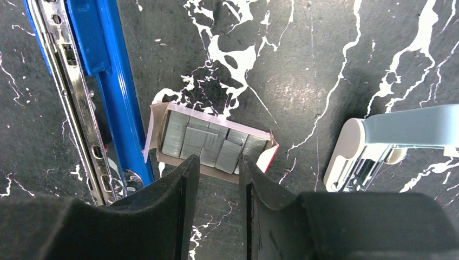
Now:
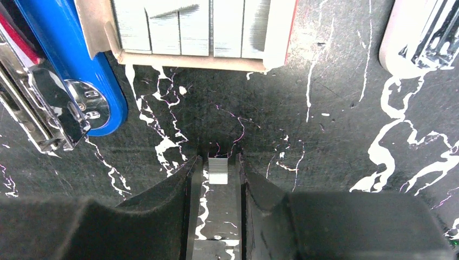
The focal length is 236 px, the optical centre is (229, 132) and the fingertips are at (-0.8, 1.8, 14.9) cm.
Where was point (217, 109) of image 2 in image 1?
[215, 195]
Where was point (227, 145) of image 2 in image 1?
[217, 217]
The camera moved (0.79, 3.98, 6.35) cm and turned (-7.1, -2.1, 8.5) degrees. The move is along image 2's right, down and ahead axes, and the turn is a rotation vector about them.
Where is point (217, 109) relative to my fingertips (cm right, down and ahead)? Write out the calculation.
In image 1: (215, 195)
Lens distortion: small
Without the rotation = (215, 195) rotated by (7.1, 2.1, -8.5) degrees = (231, 165)
Shift in y = 165 - 109 = 56 px
Pixels from centre = 165 - 132 = 33 px
Depth = (focal length * move down - pixels from centre * move ahead) / shift = (236 * 3.98 - 33 * 6.35) / 56 = (939.28 - 209.55) / 56 = 729.73 / 56 = 13.0 cm
Right of the camera = (x - centre x) * depth / focal length = (217 - 229) * 13.0 / 236 = -0.7 cm
Down from the camera = (y - centre y) * depth / focal length = (109 - 132) * 13.0 / 236 = -1.3 cm
Offset = (right, down, depth) - fingertips = (-0.7, -1.3, 13.0) - (-0.8, 1.8, 14.9) = (0.1, -3.1, -1.9) cm
Between the fingers? no
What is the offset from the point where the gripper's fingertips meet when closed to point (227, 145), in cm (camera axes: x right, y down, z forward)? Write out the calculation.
In image 1: (217, 217)
Lens distortion: small
Without the rotation = (217, 217) rotated by (7.1, 2.1, -8.5) degrees = (236, 185)
Shift in y = 185 - 145 = 40 px
Pixels from centre = 185 - 132 = 53 px
Depth = (focal length * move down - pixels from centre * move ahead) / shift = (236 * 3.98 - 53 * 6.35) / 40 = (939.28 - 336.55) / 40 = 602.73 / 40 = 15.1 cm
Right of the camera = (x - centre x) * depth / focal length = (227 - 229) * 15.1 / 236 = -0.1 cm
Down from the camera = (y - centre y) * depth / focal length = (145 - 132) * 15.1 / 236 = 0.8 cm
Offset = (right, down, depth) - fingertips = (-0.1, 0.8, 15.1) - (-0.8, 1.8, 14.9) = (0.7, -1.0, 0.2) cm
Between the fingers? maybe
